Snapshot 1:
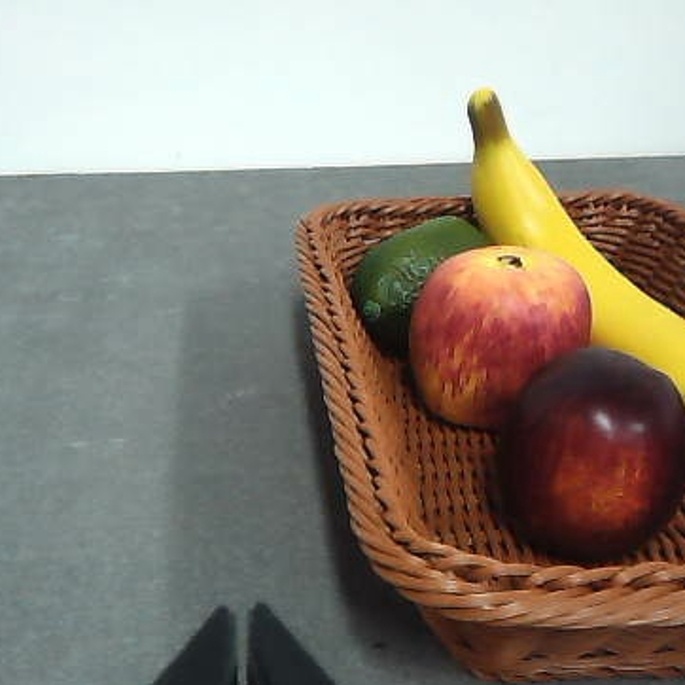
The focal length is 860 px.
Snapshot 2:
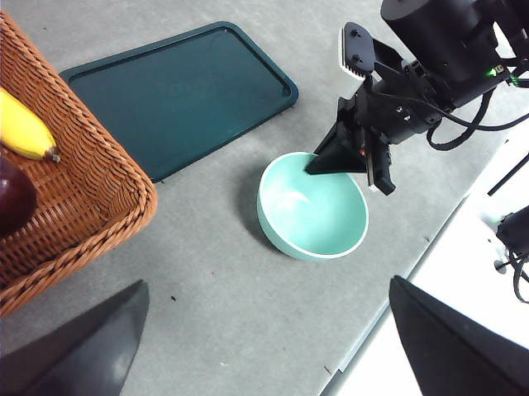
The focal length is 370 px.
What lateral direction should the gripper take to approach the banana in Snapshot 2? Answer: left
